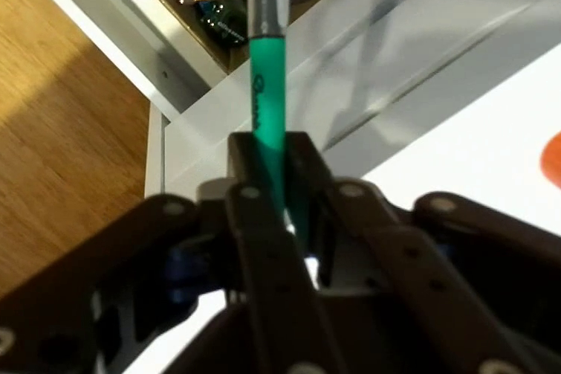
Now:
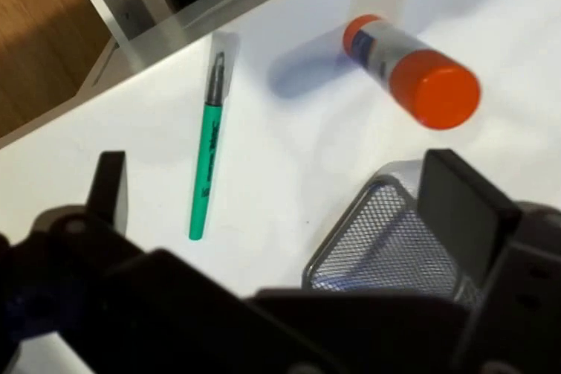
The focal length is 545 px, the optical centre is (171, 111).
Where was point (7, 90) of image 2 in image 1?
[35, 146]
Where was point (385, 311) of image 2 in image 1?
on the gripper
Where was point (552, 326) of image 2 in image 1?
on the gripper
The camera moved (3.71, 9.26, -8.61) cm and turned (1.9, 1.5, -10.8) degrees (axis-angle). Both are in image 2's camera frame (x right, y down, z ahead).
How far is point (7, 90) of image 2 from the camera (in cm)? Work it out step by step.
Match in image 1: (35, 146)
Lens distortion: small
Corrected for the turn = (35, 146) rotated by (-1.9, -1.5, 10.8) degrees = (14, 137)
Parallax in y = 137 − 90 = 47 px
Pixels from centre = 137 − 111 = 26 px
Depth = (focal length × move down − pixels from centre × move ahead) ÷ parallax = (545 × 9.26 − 26 × (-8.61)) ÷ 47 = (5046.7 − (-223.86)) ÷ 47 = 5270.56 ÷ 47 = 112.1 cm
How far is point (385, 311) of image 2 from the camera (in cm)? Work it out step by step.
Match in image 1: it moves with the camera, so can't triangulate
Estimated depth ≈ 9.2 cm
